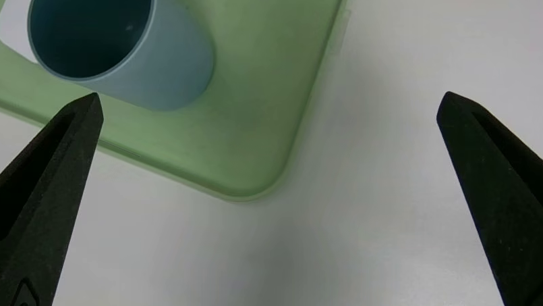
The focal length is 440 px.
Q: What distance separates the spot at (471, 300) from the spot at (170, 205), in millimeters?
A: 188
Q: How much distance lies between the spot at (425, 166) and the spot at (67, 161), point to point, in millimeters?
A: 222
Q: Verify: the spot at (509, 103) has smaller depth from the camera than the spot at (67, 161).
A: no
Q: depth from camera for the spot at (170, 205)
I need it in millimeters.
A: 296
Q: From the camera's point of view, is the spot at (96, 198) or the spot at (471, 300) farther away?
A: spot at (96, 198)
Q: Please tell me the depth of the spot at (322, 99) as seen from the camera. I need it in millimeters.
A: 283
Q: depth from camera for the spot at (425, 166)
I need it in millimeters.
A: 268
